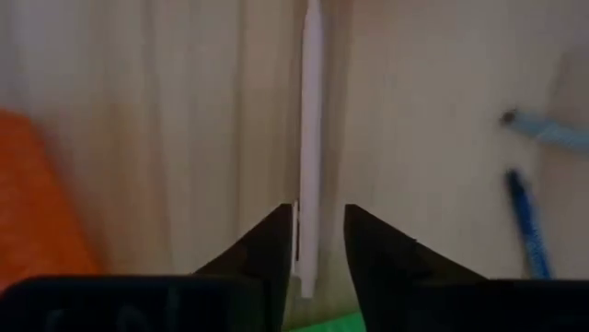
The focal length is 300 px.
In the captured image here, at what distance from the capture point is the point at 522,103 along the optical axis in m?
0.15

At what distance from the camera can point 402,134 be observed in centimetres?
14.8

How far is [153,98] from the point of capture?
5.19 inches

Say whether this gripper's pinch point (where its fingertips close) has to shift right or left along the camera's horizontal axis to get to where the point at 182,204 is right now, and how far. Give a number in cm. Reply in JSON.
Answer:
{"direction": "left", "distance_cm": 6.4}

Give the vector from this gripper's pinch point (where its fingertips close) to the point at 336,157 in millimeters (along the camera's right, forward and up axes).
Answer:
(9, 37, 25)

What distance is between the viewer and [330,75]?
0.455 ft

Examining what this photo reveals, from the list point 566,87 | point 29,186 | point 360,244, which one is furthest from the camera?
point 566,87

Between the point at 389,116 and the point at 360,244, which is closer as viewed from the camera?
the point at 360,244

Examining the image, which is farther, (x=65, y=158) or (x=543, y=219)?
(x=543, y=219)

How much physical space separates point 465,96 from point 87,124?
0.585 ft

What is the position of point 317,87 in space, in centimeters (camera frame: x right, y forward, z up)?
(1.0, 13.9, 3.8)

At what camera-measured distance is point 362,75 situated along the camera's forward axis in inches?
5.53

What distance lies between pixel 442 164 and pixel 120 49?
0.16 metres

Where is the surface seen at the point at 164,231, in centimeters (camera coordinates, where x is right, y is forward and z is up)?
(-6.4, 14.3, -3.0)

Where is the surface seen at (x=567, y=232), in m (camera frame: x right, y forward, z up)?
(0.156, 0.170, -0.037)

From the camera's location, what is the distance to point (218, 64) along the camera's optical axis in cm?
13.2

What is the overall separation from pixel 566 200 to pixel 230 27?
201mm

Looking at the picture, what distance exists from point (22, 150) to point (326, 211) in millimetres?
135

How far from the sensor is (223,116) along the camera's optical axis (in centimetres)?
13.7

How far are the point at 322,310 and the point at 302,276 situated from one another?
26 mm

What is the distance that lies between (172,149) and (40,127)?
56 mm

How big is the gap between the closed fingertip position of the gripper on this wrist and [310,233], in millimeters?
38

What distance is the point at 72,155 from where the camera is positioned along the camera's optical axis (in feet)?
0.43

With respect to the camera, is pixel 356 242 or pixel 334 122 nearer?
pixel 356 242

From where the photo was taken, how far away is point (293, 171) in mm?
145

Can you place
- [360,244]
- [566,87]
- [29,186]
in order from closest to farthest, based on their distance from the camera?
[360,244], [29,186], [566,87]

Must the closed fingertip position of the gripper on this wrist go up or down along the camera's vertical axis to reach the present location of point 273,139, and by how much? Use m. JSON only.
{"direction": "up", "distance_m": 0.033}
